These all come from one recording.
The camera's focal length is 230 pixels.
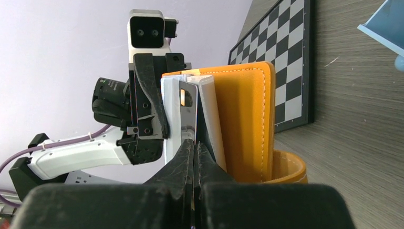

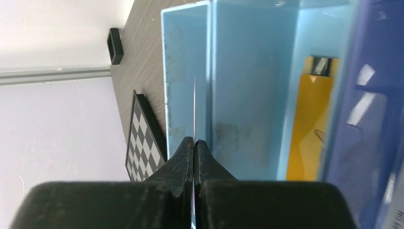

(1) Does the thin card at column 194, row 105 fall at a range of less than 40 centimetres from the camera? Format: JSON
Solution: {"answer": true}
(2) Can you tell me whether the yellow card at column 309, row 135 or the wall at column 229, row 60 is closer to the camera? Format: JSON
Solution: {"answer": "wall"}
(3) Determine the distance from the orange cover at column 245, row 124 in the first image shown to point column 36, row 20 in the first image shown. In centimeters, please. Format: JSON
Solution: {"answer_cm": 78.8}
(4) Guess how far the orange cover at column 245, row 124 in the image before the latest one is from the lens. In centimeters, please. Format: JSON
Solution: {"answer_cm": 12.7}
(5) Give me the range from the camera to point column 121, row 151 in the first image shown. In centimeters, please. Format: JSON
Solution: {"answer_cm": 38.5}
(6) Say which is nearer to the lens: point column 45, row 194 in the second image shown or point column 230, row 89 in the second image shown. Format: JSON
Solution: {"answer": "point column 45, row 194 in the second image shown"}
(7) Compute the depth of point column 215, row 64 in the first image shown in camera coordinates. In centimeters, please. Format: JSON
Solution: {"answer_cm": 81.2}
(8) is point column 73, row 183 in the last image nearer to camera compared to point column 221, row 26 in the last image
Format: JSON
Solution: {"answer": true}
